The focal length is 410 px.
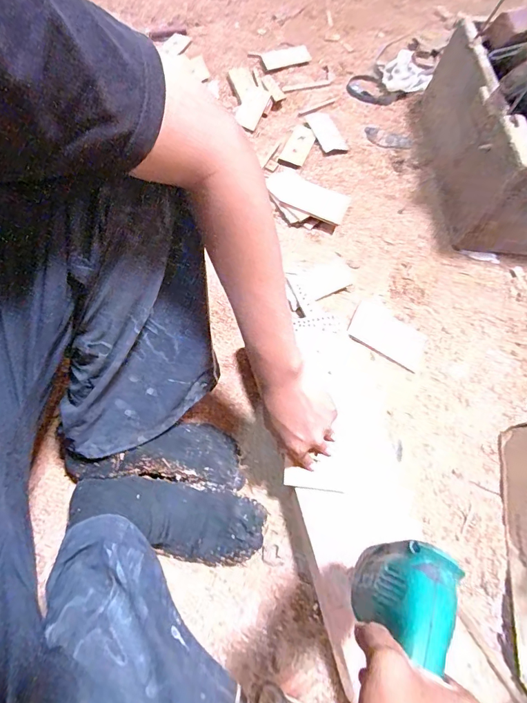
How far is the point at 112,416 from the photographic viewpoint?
0.510 metres

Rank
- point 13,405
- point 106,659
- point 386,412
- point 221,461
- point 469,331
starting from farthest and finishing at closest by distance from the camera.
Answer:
point 469,331
point 386,412
point 221,461
point 13,405
point 106,659

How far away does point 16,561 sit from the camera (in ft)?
1.076

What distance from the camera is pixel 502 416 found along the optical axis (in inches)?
29.07

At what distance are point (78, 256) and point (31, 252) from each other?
0.140 ft

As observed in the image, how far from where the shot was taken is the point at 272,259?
38.4cm

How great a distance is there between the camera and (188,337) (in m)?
0.489

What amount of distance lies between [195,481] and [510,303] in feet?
2.146

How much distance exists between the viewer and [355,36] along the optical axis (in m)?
1.135

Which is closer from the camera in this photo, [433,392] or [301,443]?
[301,443]

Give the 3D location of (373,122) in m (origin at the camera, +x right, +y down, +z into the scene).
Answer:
(0.257, -0.565, 0.984)

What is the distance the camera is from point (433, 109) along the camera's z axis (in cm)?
93.4

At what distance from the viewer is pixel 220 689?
1.487 ft

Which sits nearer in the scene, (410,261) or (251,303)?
(251,303)

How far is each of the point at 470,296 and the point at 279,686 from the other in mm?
677

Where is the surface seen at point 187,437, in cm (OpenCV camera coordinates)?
(-11.3, 11.4, 57.8)

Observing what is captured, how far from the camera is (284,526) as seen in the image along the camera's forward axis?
2.021 ft

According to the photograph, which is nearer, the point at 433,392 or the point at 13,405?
the point at 13,405

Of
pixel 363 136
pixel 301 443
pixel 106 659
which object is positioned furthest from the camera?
pixel 363 136

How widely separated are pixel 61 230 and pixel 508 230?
760mm

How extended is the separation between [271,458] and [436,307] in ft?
1.361

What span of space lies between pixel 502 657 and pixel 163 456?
0.496m

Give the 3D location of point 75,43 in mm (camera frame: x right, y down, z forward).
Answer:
(-106, -175, 198)
